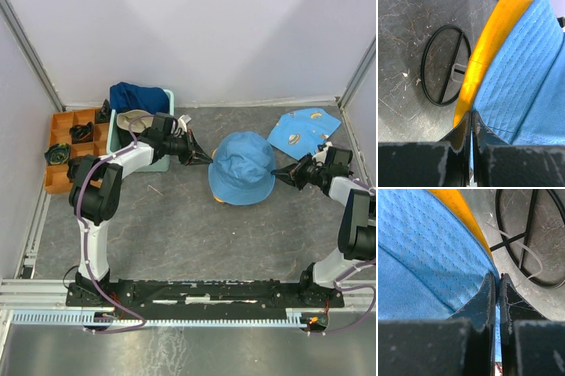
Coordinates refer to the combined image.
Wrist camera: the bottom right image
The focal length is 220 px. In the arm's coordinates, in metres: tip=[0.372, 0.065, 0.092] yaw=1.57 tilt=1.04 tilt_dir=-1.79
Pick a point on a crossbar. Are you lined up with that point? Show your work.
Crossbar: pixel (529, 221)
Going straight down, the gripper lands at: (498, 280)
Error right in the picture ≈ -0.077 m (as if seen from straight overhead; perspective puts the point's pixel right of the landing spot)
Error up in the picture ≈ -0.022 m (as if seen from straight overhead; perspective puts the point's pixel above the landing spot)
Picture right, in the arm's axes = (cos(yaw), sin(yaw)) = (cos(1.57), sin(1.57)) = (0.001, 1.000)
Picture up, in the arm's axes = (-sin(yaw), cos(yaw)) = (-1.000, 0.001)
Move = error right · picture right + error up · picture up = -0.077 · (0.001, 1.000) + (-0.022) · (-1.000, 0.001) = (0.022, -0.077) m
Target = tip + move = (0.372, 0.065) + (0.022, -0.077) = (0.394, -0.012) m
Distance to move = √(0.022² + (-0.077)²) = 0.080 m
Lined up (within 0.02 m)? 0.080 ≥ 0.02, so no
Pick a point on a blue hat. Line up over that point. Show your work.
Blue hat: pixel (405, 249)
Going straight down, the gripper lands at: (498, 280)
Error right in the picture ≈ -0.035 m
Error up in the picture ≈ 0.022 m
Picture right, in the arm's axes = (cos(yaw), sin(yaw)) = (cos(1.57), sin(1.57)) = (0.001, 1.000)
Picture up, in the arm's axes = (-sin(yaw), cos(yaw)) = (-1.000, 0.001)
Move = error right · picture right + error up · picture up = -0.035 · (0.001, 1.000) + 0.022 · (-1.000, 0.001) = (-0.022, -0.035) m
Target = tip + move = (0.372, 0.065) + (-0.022, -0.035) = (0.350, 0.030) m
Distance to move = √((-0.022)² + (-0.035)²) = 0.041 m
Lined up before moving (within 0.02 m)? 0.041 ≥ 0.02, so no
